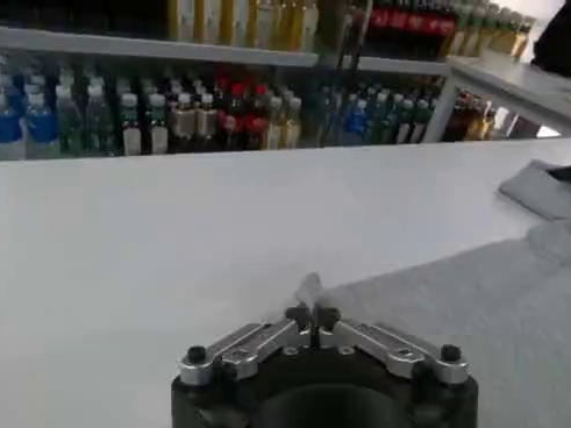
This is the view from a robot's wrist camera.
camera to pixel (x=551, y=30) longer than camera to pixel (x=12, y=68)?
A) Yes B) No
A
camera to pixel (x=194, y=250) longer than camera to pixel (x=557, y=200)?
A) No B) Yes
A
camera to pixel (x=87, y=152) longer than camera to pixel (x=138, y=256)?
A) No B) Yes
B
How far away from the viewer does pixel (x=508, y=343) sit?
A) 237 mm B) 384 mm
A
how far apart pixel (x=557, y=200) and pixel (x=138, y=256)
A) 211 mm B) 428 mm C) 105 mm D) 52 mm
B
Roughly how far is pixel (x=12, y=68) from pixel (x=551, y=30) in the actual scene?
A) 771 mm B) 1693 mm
B
